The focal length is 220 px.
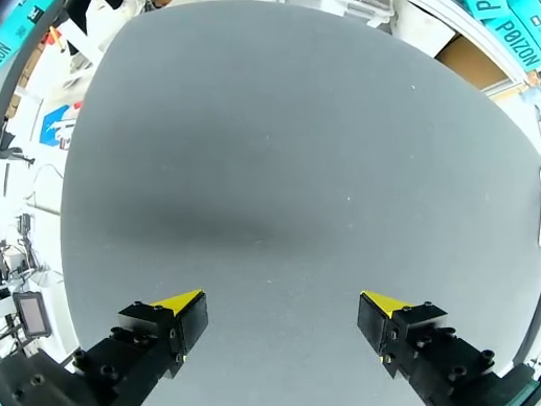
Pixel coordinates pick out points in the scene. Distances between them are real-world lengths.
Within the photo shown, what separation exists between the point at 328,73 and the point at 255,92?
0.273ft

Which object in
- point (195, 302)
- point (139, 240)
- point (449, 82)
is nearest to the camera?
point (195, 302)

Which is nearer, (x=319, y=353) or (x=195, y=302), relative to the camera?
(x=195, y=302)

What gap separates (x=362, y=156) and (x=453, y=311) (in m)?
0.27

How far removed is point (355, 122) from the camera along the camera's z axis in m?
0.21

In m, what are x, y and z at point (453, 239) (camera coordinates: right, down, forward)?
(0.238, 0.042, 0.213)

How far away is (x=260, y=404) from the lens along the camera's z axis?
7.75 inches

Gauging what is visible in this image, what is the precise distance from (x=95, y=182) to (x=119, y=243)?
0.252 ft

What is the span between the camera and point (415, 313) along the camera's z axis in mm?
68

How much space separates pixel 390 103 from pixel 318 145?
0.367ft

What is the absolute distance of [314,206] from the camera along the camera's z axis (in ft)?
0.67

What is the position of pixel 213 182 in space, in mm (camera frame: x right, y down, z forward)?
(-52, -19, 201)

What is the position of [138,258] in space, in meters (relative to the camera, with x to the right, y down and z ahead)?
(-0.137, 0.055, 0.195)

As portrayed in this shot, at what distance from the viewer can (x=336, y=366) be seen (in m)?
0.20

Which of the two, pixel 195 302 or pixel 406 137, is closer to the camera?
pixel 195 302

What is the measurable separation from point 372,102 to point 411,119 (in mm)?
57

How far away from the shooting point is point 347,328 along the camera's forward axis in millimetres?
204

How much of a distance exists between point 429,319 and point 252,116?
20.8 centimetres

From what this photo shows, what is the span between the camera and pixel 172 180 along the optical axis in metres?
0.20

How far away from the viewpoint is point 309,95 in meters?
0.21

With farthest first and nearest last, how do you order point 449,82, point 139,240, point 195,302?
point 449,82 > point 139,240 > point 195,302

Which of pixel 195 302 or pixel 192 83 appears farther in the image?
pixel 192 83

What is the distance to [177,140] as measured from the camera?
0.20 m
